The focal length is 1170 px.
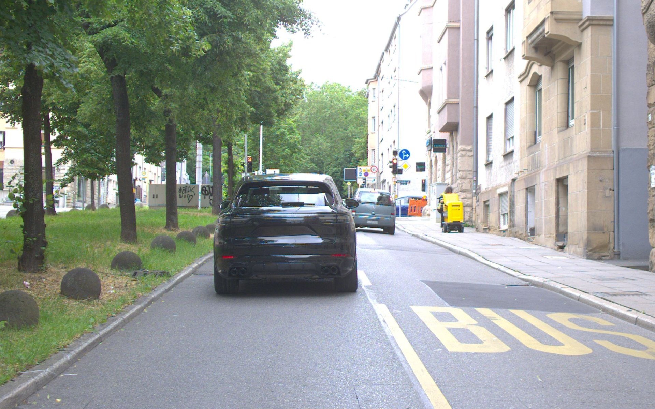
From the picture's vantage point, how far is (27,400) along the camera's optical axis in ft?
26.9

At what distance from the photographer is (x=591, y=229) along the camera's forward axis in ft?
87.7

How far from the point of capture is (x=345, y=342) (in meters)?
11.3

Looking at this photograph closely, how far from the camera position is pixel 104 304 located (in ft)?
45.4

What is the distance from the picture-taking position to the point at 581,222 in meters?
27.7

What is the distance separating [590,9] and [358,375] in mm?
19582

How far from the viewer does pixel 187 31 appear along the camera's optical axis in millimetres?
17979

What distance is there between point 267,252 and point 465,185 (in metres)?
36.4

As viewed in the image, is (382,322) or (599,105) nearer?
(382,322)

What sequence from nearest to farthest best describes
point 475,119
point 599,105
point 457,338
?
point 457,338 → point 599,105 → point 475,119

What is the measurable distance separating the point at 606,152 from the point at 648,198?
1385mm

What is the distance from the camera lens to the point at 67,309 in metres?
12.7

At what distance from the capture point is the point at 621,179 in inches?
1028

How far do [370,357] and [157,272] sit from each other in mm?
7973

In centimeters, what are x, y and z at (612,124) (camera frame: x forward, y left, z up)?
(2630, -646, 169)

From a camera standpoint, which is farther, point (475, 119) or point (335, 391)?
point (475, 119)

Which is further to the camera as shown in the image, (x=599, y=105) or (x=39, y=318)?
(x=599, y=105)

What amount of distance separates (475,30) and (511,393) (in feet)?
136

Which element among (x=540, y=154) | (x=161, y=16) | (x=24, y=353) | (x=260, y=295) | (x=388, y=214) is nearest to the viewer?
(x=24, y=353)

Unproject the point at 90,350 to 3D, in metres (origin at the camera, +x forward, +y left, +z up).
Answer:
(10.56, 2.12, -1.35)

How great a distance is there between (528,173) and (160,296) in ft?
71.1

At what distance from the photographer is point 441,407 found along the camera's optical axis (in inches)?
317

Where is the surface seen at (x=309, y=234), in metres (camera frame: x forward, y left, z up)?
(15.16, 0.20, -0.44)
